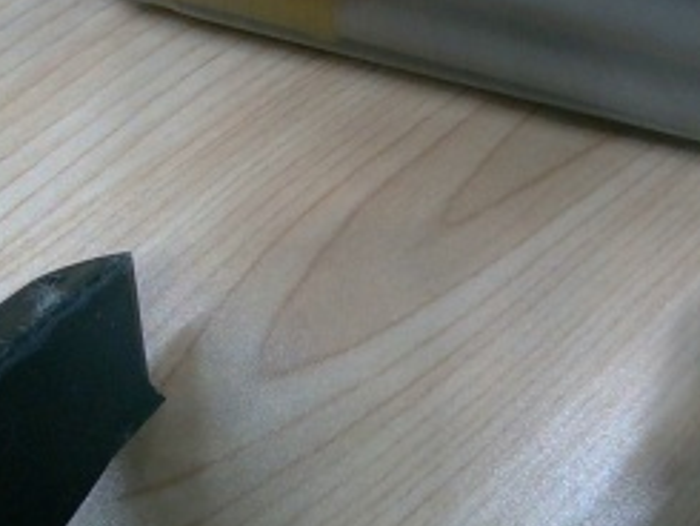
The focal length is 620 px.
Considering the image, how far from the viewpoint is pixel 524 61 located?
109 mm

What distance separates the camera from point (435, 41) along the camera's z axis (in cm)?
11.2

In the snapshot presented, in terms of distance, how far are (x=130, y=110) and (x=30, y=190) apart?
24mm

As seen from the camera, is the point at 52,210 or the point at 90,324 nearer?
the point at 90,324

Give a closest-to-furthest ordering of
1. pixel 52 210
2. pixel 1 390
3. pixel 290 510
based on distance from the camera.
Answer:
pixel 1 390 < pixel 290 510 < pixel 52 210

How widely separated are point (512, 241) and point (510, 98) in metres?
0.03

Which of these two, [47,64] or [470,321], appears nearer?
[470,321]

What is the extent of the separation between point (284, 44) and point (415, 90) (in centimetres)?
3.0

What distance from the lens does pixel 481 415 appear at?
0.10m

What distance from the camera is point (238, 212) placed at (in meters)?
0.11

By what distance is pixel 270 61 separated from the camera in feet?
0.42

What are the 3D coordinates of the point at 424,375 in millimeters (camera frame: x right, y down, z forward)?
(12, 18, 100)

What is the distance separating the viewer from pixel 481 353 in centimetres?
10.1

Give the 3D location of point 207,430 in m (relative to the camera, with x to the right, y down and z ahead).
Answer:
(-0.022, 0.026, 0.098)

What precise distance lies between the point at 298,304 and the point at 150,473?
0.03 meters

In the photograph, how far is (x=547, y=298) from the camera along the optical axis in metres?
0.10

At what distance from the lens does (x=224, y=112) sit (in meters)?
0.12

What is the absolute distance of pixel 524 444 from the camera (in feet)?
0.31

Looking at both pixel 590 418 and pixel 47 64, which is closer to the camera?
pixel 590 418

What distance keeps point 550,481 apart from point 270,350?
0.05 metres

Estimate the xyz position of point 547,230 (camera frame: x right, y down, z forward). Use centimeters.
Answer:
(3.6, -0.6, 11.0)

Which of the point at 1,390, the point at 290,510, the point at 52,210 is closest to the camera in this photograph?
the point at 1,390
